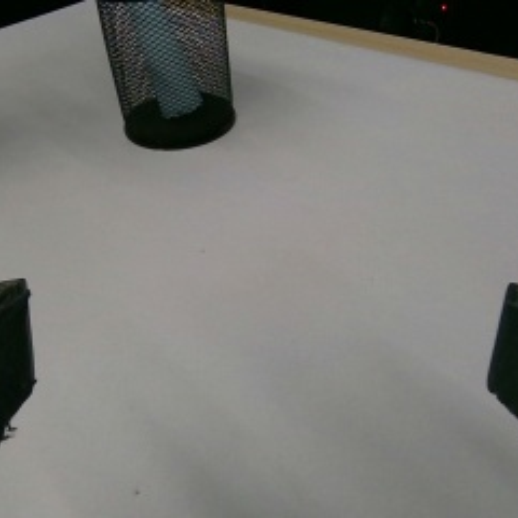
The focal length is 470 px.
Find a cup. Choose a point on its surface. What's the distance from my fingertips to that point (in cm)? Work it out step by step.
Where the fingertips would meet: at (250, 286), depth ≈ 11.2 cm
Cup: at (173, 65), depth ≈ 28.9 cm
Ahead = object depth - fingertip depth = 28.9 - 11.2 = 17.7 cm
Right of the fingertips ≈ -3.3 cm
Down from the fingertips ≈ -12.6 cm
Straight-line distance = sqrt(ahead^2 + right^2 + down^2) = sqrt(17.7^2 + (-3.3)^2 + (-12.6)^2) = 22.0 cm
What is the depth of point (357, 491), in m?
0.151
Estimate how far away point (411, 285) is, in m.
0.213
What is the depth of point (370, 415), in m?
0.170
